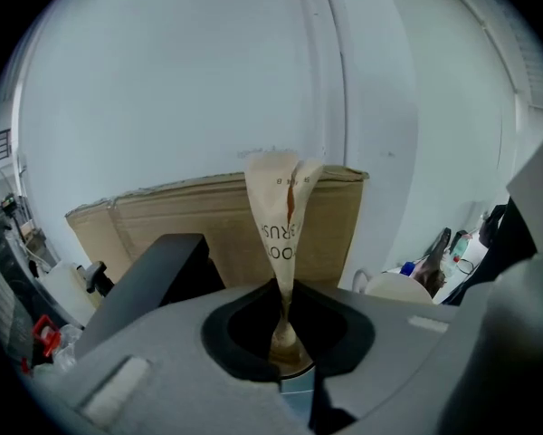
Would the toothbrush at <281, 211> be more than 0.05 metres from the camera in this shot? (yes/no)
Yes.

